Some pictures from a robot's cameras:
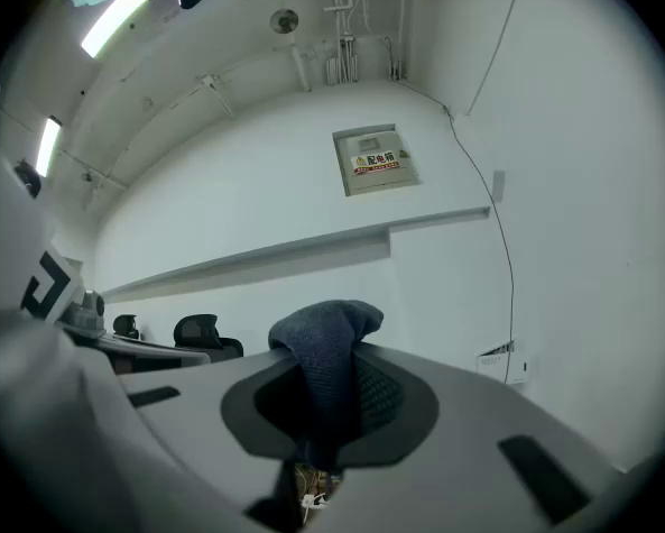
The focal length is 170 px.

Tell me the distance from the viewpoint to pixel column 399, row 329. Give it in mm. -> ~887mm
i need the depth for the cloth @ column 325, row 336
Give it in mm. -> ~89mm
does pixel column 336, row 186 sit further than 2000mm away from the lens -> no
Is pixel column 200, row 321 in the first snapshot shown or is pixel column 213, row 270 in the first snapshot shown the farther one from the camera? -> pixel column 213, row 270 in the first snapshot shown
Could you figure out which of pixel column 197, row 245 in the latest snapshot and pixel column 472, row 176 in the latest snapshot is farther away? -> pixel column 197, row 245 in the latest snapshot
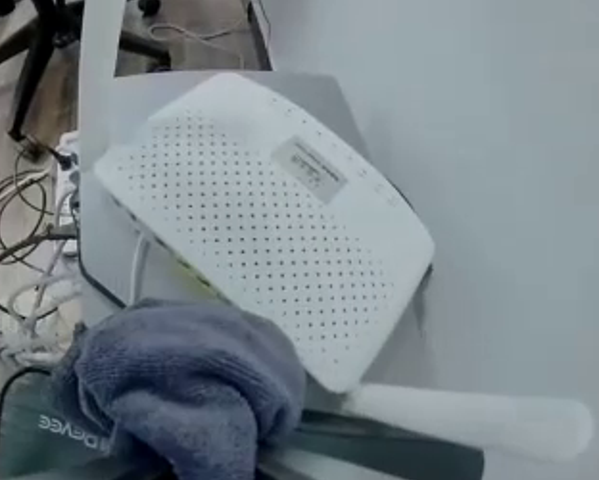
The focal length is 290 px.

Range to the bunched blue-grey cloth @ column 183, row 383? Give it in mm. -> ~76mm
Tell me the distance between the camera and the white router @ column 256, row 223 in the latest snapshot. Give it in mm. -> ~142mm
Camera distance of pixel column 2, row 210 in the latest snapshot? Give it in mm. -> ~445mm
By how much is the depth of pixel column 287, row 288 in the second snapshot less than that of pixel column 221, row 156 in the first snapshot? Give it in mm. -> 1002mm
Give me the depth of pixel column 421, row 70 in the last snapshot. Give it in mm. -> ~244mm
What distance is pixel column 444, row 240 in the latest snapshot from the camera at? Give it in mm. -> ~240mm
